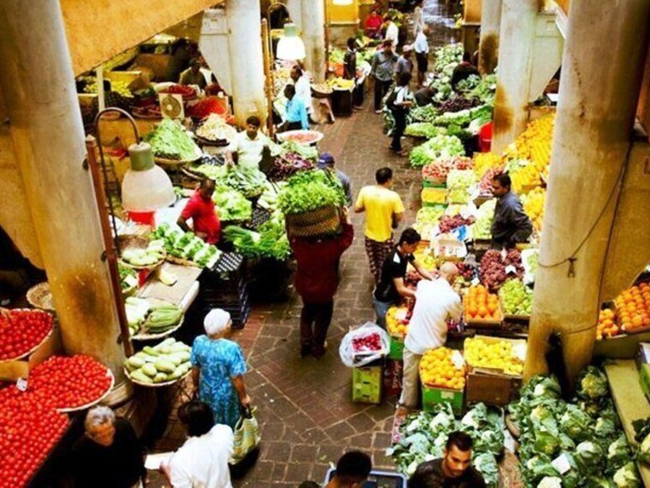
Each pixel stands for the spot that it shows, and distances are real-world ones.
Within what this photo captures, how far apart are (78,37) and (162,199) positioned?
3029 millimetres

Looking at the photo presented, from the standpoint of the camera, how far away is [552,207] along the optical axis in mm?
5939

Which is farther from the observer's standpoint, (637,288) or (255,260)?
(255,260)

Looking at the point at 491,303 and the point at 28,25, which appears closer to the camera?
the point at 28,25

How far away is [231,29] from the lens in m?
12.1

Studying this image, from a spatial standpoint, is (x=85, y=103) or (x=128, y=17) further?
(x=85, y=103)

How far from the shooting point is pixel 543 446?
19.5 feet

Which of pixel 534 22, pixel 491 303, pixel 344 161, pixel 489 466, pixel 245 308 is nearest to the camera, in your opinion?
pixel 489 466

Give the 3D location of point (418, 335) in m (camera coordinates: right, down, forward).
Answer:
(0.98, 0.96, 6.87)

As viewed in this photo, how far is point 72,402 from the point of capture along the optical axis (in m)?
6.05

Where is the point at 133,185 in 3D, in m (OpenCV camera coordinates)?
(-1.50, -0.46, 5.17)

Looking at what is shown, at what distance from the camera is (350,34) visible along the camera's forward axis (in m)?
23.2

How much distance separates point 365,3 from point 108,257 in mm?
22047

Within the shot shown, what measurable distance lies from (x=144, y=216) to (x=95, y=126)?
3240 millimetres

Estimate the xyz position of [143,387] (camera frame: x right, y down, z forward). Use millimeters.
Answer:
(-1923, 1521, 6990)

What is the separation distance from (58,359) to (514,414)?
14.7ft

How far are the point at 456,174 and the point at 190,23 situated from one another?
5.59 meters

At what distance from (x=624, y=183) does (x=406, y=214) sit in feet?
21.6

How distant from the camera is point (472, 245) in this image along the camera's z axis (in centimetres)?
922

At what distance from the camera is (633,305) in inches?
267

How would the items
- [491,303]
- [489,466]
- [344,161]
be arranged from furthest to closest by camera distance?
[344,161] > [491,303] > [489,466]

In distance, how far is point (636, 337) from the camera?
647 centimetres

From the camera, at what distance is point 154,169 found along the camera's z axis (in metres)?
5.28
